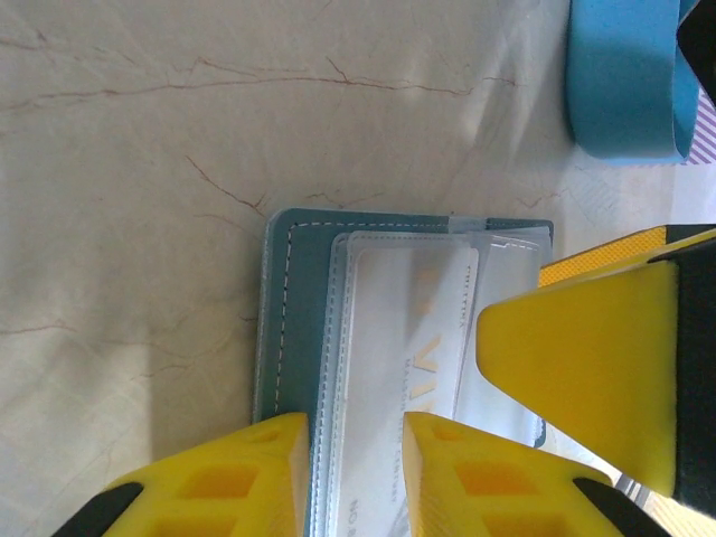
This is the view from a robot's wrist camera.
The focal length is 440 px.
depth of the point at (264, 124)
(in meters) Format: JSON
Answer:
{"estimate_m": 0.087}
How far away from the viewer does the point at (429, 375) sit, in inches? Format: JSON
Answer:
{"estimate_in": 4.8}
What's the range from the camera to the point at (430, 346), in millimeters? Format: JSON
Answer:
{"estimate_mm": 121}
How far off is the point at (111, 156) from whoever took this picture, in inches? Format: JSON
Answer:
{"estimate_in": 2.6}
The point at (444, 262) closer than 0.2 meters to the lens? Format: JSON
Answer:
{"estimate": true}
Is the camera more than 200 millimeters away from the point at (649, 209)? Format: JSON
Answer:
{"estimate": true}
